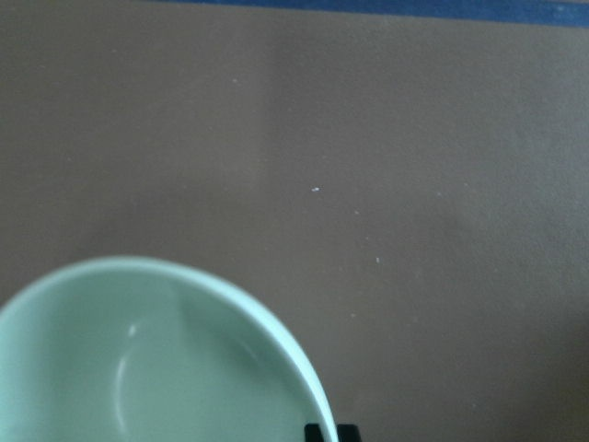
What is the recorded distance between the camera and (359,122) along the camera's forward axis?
0.209m

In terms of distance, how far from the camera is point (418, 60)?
206 millimetres

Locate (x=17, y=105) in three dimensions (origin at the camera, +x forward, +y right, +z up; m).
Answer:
(0.246, -0.161, 0.066)

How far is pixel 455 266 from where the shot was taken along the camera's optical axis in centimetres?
19.8

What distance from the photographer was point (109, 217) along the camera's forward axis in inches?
9.11

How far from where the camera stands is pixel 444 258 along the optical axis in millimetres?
199

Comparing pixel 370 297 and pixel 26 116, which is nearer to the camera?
pixel 370 297

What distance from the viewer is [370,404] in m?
0.202

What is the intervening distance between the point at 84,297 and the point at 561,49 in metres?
0.245

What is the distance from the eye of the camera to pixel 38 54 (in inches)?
9.66

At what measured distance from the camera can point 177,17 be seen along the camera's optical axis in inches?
9.05

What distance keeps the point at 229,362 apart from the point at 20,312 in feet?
0.310

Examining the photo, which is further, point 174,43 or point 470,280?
point 174,43

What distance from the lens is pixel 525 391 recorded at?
0.622ft

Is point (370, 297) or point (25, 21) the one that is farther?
point (25, 21)

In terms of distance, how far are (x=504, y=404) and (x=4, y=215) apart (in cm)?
28.1

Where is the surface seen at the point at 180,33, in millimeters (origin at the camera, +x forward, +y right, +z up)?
(229, -62, 100)

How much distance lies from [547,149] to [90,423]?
0.242 meters

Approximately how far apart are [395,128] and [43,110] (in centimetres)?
19.6

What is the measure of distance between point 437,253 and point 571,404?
8.6 centimetres

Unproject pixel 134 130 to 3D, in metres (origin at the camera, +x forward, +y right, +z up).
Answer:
(0.231, -0.087, 0.049)
